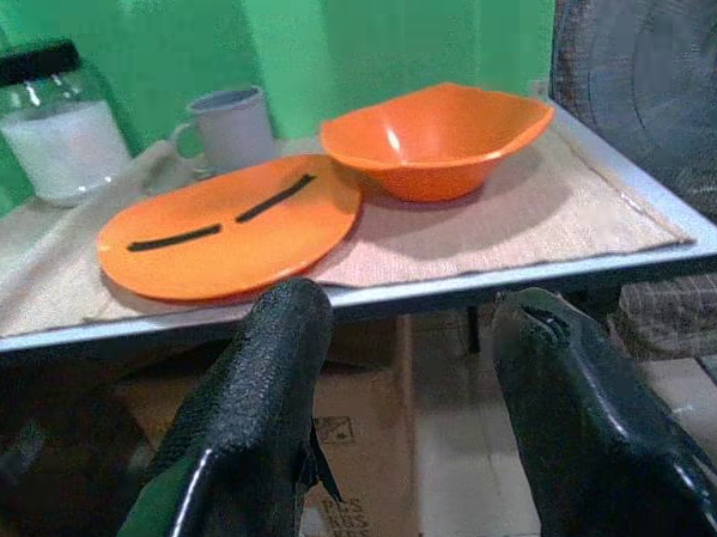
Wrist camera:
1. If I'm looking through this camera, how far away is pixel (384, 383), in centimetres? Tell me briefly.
Pixel (384, 383) appears at a camera distance of 55.8 cm.
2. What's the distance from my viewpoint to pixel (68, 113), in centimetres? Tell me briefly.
Pixel (68, 113) appears at a camera distance of 51.7 cm.
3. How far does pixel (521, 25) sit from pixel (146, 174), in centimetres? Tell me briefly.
The actual distance between pixel (146, 174) and pixel (521, 25) is close to 45.8 cm.
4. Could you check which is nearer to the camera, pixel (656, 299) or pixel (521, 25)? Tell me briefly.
Comparing pixel (656, 299) and pixel (521, 25), the smaller distance from the camera belongs to pixel (521, 25).
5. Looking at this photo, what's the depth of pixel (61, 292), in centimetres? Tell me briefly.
In this image, the depth of pixel (61, 292) is roughly 39.2 cm.
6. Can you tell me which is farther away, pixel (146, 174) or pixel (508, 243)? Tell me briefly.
For pixel (146, 174) versus pixel (508, 243), the deeper object is pixel (146, 174).
